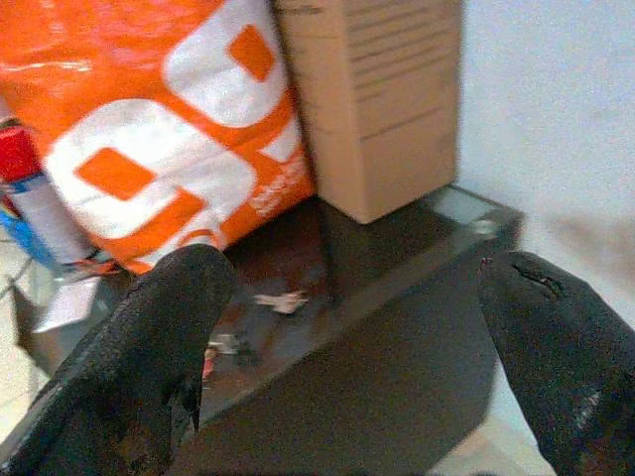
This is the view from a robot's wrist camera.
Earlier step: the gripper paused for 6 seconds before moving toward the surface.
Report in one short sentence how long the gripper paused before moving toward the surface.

The gripper paused for 6 seconds.

i need the depth for point (310,72)
Measure in cm. Reply in plain English.

Roughly 48.9 centimetres from the viewpoint.

From where this photo was taken, how far away is the point located at (282,300)? Measure in cm. Reply in plain English.

It's 45.8 centimetres away.

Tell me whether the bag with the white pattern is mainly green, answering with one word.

No

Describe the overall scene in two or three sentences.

A dark, glossy surface stands next to a pale wall, holding a brown cardboard box, an orange and white bag, and a few small items. A container with a red top is partly visible at the left edge. Two dark gripper fingers reach in from the lower left and lower right.

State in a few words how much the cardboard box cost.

Can't tell from the photo.

Ranking point (614,427) and point (348,333) by distance from the camera, which comes out farther? Reply in plain English.

Point (348,333) is farther.

